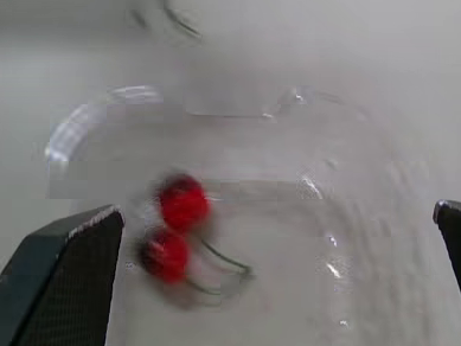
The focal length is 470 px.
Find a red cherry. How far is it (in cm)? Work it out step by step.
Location: (185, 209)
Opposite edges: (173, 178), (193, 228)
Apparent span = √((193 − 173)² + (228 − 178)²) = 54 px
Real span ≈ 3.0 cm
Depth = focal length × real span / apparent span = 470 × 3.0 / 54 = 26.1 cm
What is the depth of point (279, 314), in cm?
24.7
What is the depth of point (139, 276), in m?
0.250
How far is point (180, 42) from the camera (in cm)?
30.8
